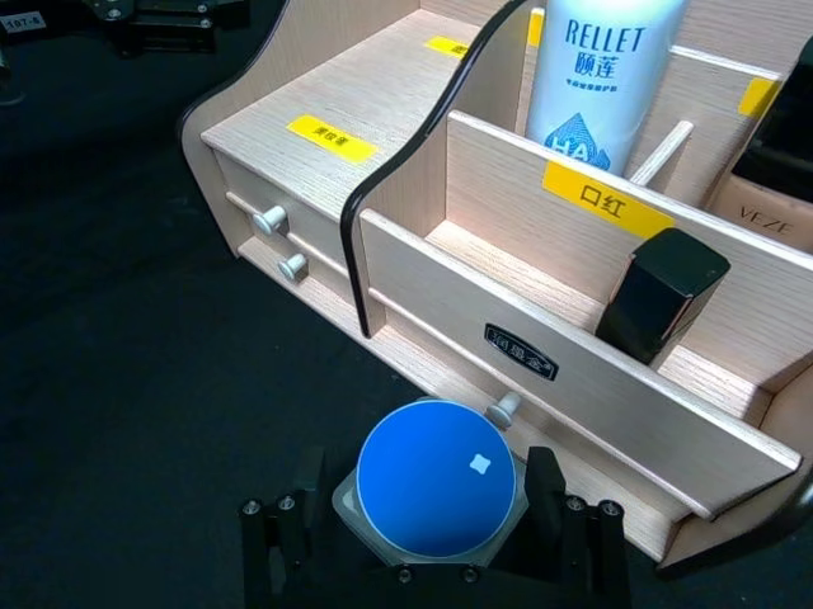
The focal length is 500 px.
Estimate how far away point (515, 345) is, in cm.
17.9
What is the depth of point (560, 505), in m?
0.139
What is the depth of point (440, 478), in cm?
16.9
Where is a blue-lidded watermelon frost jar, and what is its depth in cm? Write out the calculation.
Pixel: (436, 480)
Edge pixels: (400, 409), (471, 550)
Size in pixels = √((471 - 400)² + (550 - 409)²) = 158 px
Physical size ≈ 5.3 cm
Depth = focal length × physical size / size in pixels = 500 × 5.3 / 158 = 16.8 cm
